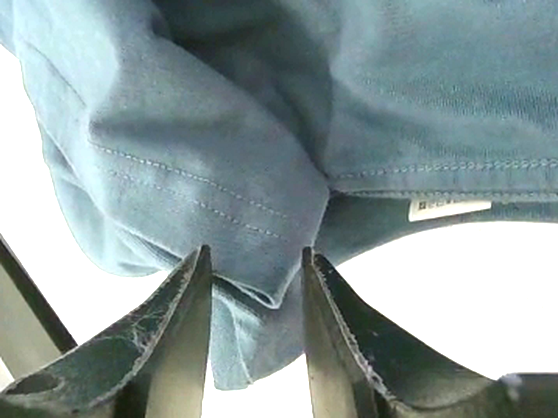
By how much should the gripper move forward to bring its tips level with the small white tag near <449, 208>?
23 millimetres.
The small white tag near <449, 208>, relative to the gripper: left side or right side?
Right.
